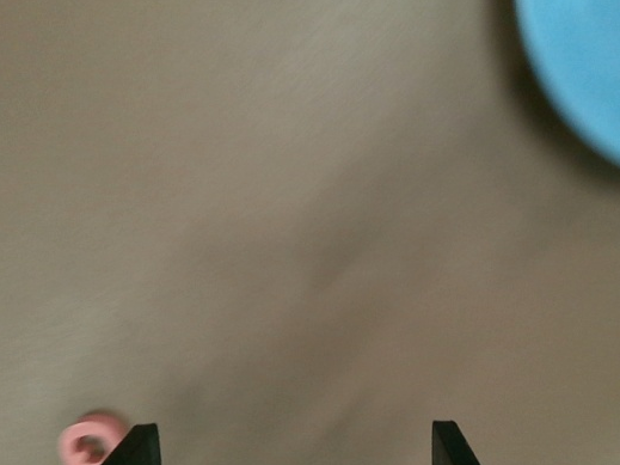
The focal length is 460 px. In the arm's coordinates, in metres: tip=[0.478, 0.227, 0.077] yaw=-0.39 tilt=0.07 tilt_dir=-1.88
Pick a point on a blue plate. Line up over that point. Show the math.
Blue plate: at (614, 42)
Going straight down, the gripper lands at: (303, 345)
Gap right in the picture: about 0.150 m
Gap up in the picture: about 0.149 m
Picture right, in the arm's axes = (cos(yaw), sin(yaw)) = (cos(-0.39), sin(-0.39)) = (0.925, -0.380)
Picture up, in the arm's axes = (-sin(yaw), cos(yaw)) = (0.380, 0.925)
Move = gap right * picture right + gap up * picture up = 0.150 * (0.925, -0.380) + 0.149 * (0.380, 0.925) = (0.195, 0.081) m
New position = tip + move = (0.478, 0.227) + (0.195, 0.081) = (0.673, 0.308) m
Length of the move = sqrt(0.195^2 + 0.081^2) = 0.211 m
Lined up to begin with (within 0.02 m)? 0.211 >= 0.02, so no
